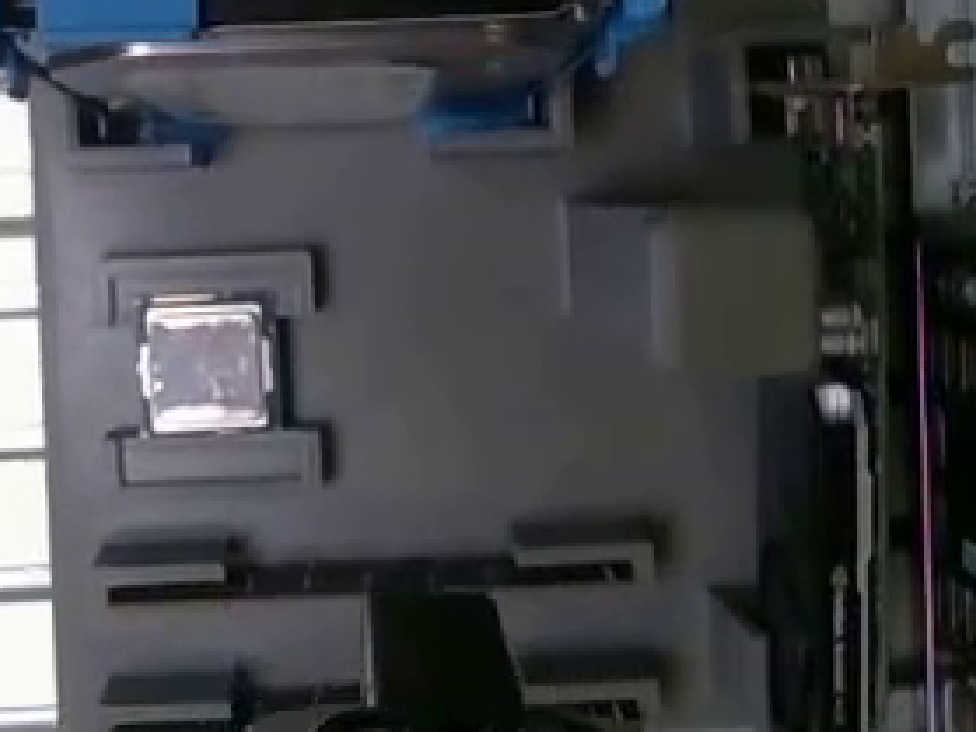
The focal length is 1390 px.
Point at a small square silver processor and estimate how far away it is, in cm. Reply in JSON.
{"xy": [204, 348], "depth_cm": 35.9}
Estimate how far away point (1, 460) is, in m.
0.379
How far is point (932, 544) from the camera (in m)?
0.365
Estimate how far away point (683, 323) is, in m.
0.236
